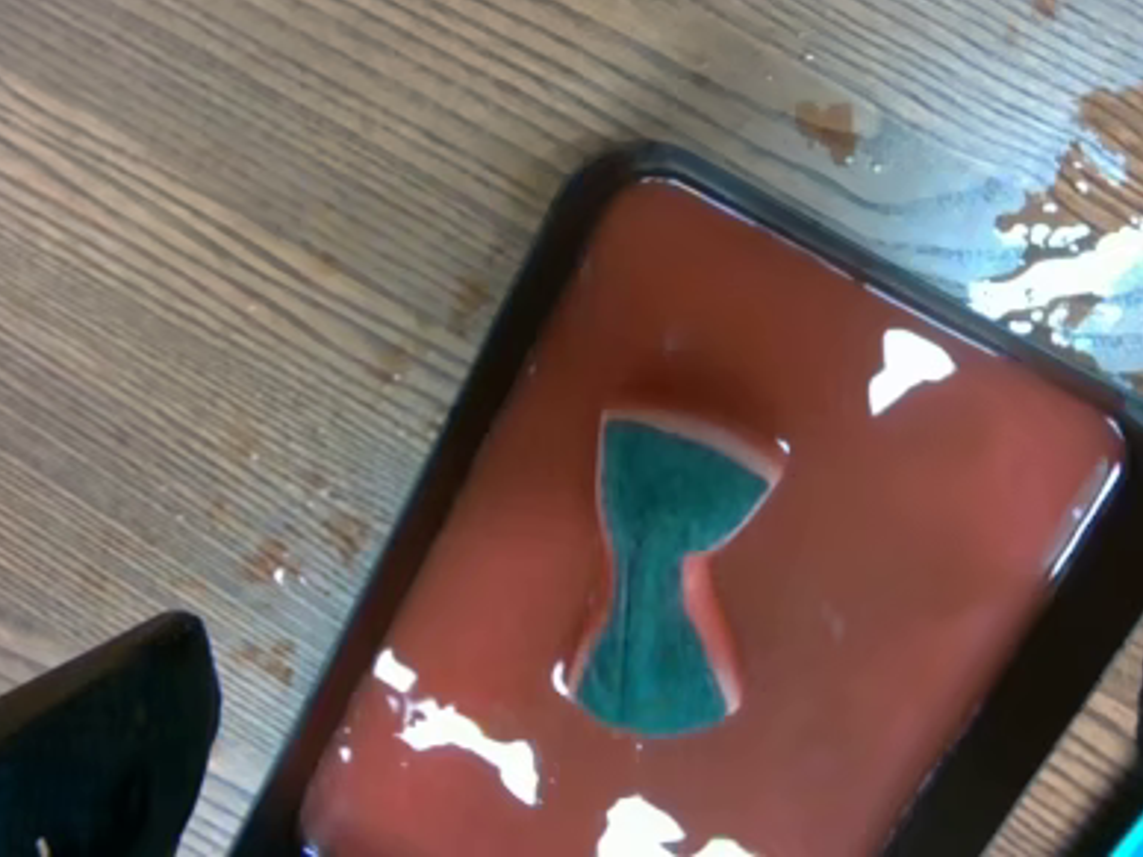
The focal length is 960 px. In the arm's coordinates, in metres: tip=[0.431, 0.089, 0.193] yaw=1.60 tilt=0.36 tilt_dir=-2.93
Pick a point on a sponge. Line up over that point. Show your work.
Sponge: pixel (687, 475)
Spot straight below the gripper: (721, 374)
Gap right in the picture ≈ -0.008 m
Gap up in the picture ≈ -0.025 m
Picture right, in the arm's axes = (cos(yaw), sin(yaw)) = (cos(1.60), sin(1.60)) = (-0.029, 1.000)
Picture up, in the arm's axes = (-sin(yaw), cos(yaw)) = (-1.000, -0.029)
Move = gap right * picture right + gap up * picture up = -0.008 * (-0.029, 1.000) + (-0.025) * (-1.000, -0.029) = (0.025, -0.007) m
Target = tip + move = (0.431, 0.089) + (0.025, -0.007) = (0.456, 0.082) m
Distance to move = sqrt(0.025^2 + (-0.007)^2) = 0.026 m
Lined up before the move (within 0.02 m)? 0.026 >= 0.02, so no
